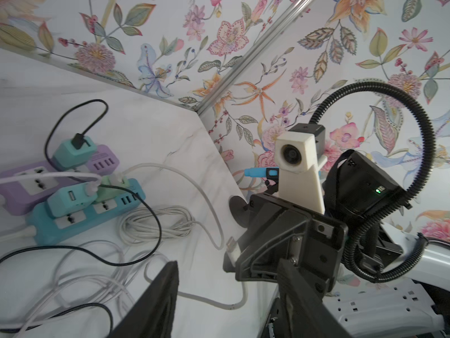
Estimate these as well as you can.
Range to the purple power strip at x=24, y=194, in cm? 24.0 cm
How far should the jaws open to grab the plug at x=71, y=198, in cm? 3.2 cm
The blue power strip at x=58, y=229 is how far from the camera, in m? 0.247 m
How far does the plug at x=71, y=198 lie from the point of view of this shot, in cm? 23.8 cm
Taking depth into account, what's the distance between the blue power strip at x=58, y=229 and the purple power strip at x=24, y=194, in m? 0.058 m
